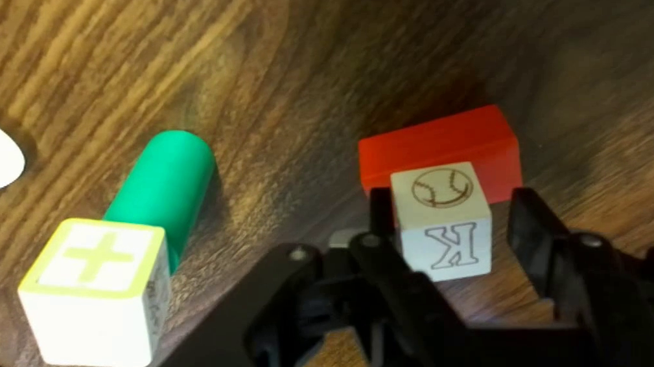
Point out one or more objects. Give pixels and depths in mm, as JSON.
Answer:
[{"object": "pale wooden dice", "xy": [92, 300], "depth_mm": 128}, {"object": "red rectangle block", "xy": [442, 142], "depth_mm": 180}, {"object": "green cylinder plush block", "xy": [167, 181], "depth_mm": 175}]

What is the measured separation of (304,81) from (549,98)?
100mm

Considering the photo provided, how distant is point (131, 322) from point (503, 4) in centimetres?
15.8

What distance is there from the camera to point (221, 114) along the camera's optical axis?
0.639ft

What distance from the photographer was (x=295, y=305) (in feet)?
0.353

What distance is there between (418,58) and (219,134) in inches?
3.42

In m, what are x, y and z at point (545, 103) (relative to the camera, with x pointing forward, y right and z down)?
(0.190, 0.091, -0.033)

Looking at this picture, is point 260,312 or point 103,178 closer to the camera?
point 260,312

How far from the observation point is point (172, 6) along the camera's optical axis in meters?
0.169

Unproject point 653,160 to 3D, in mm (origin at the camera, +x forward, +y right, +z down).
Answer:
(207, 150, -11)

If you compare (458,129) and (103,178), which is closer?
(458,129)

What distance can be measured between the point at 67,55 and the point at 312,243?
0.427 ft

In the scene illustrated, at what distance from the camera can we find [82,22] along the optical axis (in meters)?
0.173

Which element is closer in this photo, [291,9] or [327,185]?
[291,9]

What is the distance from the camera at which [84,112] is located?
195 mm

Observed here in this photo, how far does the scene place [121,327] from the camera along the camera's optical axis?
0.439 ft

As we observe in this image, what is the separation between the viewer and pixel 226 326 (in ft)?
0.311

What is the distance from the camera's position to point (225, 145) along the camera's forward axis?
20.4cm
